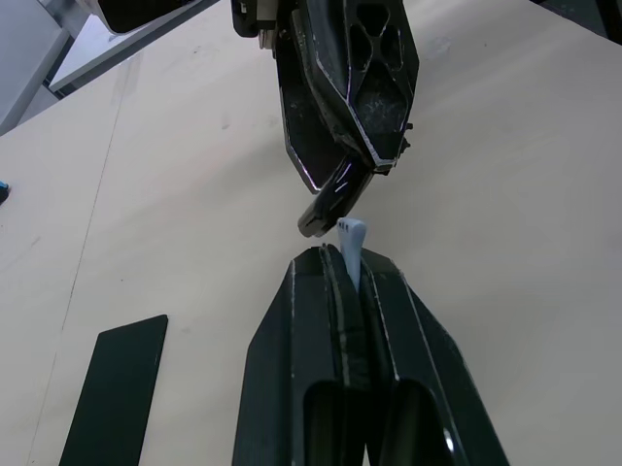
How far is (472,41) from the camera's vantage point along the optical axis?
26.2 centimetres

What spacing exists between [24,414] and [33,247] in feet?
0.612

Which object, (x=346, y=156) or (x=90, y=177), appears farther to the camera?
(x=90, y=177)

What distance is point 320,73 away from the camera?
85 mm

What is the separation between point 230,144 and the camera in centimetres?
32.0

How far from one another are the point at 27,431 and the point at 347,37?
27.6 cm

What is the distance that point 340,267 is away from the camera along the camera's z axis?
0.077 metres

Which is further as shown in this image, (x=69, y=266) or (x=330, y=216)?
(x=69, y=266)

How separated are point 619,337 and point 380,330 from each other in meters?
0.116

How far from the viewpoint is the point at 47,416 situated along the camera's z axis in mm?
226

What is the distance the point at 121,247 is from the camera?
0.986ft

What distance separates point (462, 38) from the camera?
26.9cm

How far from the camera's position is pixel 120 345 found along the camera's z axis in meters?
0.233

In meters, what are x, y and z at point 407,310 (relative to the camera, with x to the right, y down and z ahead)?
(0.017, 0.013, 0.067)

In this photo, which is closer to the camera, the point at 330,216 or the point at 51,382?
the point at 330,216

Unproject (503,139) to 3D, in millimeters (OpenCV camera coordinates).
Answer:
(102, -49, 199)

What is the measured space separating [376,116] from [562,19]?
24.2 centimetres

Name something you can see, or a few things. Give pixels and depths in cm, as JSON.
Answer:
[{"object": "pale grey-blue strap", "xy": [352, 243], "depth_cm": 8.1}]
